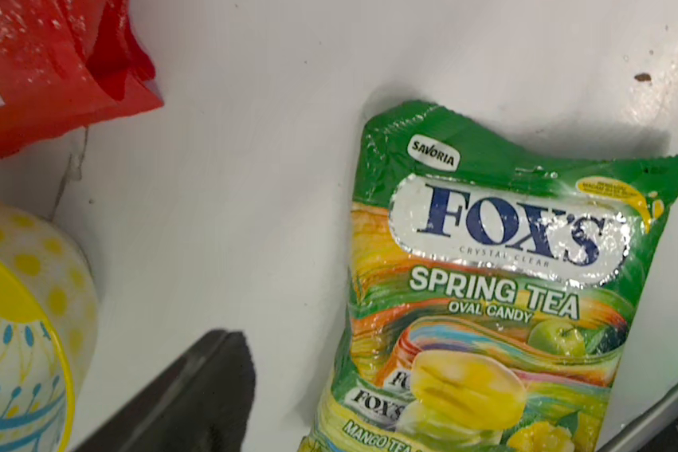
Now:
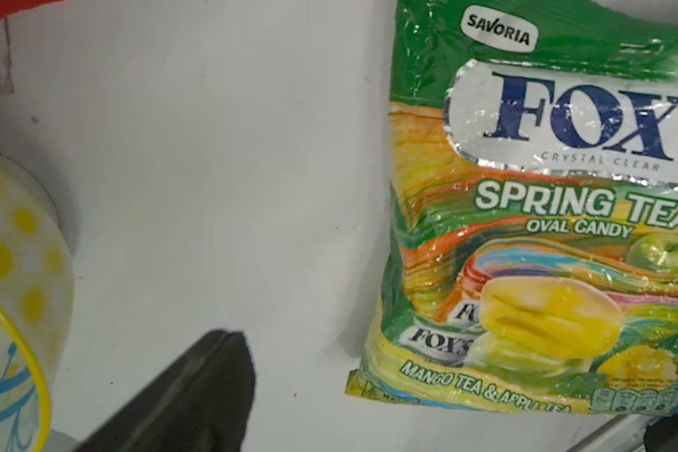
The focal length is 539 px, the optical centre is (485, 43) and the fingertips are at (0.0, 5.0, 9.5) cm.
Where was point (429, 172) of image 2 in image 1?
[376, 257]
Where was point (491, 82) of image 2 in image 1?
[423, 191]
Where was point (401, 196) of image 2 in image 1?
[354, 275]
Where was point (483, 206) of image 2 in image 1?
[415, 287]
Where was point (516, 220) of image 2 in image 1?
[441, 301]
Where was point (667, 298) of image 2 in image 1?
[561, 378]
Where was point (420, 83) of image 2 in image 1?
[374, 189]
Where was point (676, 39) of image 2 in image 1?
[555, 167]
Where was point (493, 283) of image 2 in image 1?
[422, 355]
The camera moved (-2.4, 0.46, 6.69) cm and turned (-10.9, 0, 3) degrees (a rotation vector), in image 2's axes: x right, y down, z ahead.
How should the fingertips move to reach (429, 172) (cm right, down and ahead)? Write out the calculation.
Same point in image 1: (376, 257)
Lens distortion: small, but non-square pixels can throw off triangulation
Estimated depth ≈ 16.7 cm
Right of the camera ≈ -1.7 cm
Down from the camera ≈ 3.7 cm
Offset = (right, down, depth) − fingertips = (-1.7, 3.7, 16.7) − (0.0, 5.0, 9.5) = (-1.7, -1.3, 7.2) cm
Between the fingers? no
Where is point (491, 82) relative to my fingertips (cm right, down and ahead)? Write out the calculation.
Same point in image 1: (423, 191)
Lens distortion: small
Corrected for the turn = (423, 191) rotated by (10.9, 0, -3) degrees = (430, 88)
Shift in x = 430 − 491 = -61 px
Pixels from centre = 430 − 485 = -55 px
Depth = (focal length × move right − pixels from centre × move ahead) / shift = (539 × (-2.4) − (-55) × 6.69) / (-61) = (-1293.6 − (-367.95)) / (-61) = -925.65 / (-61) = 15.2 cm
Right of the camera = (x − centre x) × depth / focal length = (491 − 485) × 15.2 / 539 = 0.2 cm
Down from the camera = (y − centre y) × depth / focal length = (82 − 43) × 15.2 / 539 = 1.1 cm
Offset = (right, down, depth) − fingertips = (0.2, 1.1, 15.2) − (0.0, 5.0, 9.5) = (0.2, -3.9, 5.7) cm
Between the fingers? no
